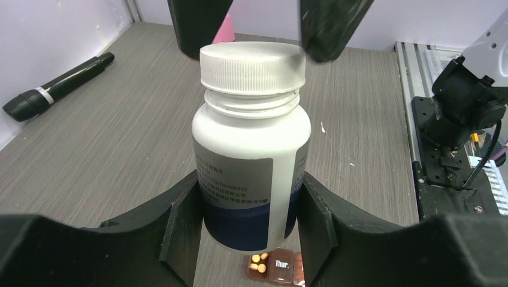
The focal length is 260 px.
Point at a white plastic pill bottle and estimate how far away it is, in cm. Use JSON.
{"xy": [251, 122], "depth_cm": 9.0}
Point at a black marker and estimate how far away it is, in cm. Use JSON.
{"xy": [32, 101], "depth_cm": 48.9}
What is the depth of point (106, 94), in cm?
54.7
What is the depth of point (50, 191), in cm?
40.8
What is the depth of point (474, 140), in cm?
45.1
